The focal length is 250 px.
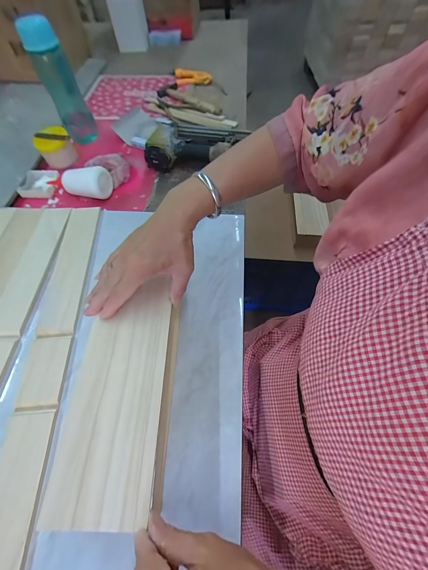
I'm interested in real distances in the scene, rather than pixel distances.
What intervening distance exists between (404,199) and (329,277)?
0.082 metres

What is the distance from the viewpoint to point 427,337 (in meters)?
0.136

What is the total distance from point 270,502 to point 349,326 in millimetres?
301

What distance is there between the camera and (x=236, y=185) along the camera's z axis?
12.51 inches

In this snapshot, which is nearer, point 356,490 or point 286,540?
point 356,490

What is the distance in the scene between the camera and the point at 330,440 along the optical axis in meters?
0.177

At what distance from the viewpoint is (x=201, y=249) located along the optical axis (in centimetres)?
47.0

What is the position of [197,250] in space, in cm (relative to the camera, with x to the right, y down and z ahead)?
(-3.1, -6.3, 46.8)

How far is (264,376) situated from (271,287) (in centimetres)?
62.1

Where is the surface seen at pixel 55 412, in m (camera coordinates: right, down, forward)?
(-0.206, 0.166, 0.328)

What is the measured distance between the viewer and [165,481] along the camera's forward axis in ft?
0.946

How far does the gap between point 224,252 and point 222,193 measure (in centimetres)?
16.0

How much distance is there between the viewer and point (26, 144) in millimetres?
652

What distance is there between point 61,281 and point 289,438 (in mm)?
436

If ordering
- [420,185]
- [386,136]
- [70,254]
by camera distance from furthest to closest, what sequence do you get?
1. [70,254]
2. [386,136]
3. [420,185]

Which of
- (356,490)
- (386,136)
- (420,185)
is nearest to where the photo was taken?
(356,490)

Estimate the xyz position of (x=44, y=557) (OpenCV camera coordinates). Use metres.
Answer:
(-0.174, 0.280, 0.259)

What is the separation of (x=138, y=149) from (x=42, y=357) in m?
0.549

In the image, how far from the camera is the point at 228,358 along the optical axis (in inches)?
14.24

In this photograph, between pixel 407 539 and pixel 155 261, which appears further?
pixel 155 261

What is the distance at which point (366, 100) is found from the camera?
0.754 feet

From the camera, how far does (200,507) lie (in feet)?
0.911

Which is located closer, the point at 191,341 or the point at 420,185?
the point at 420,185
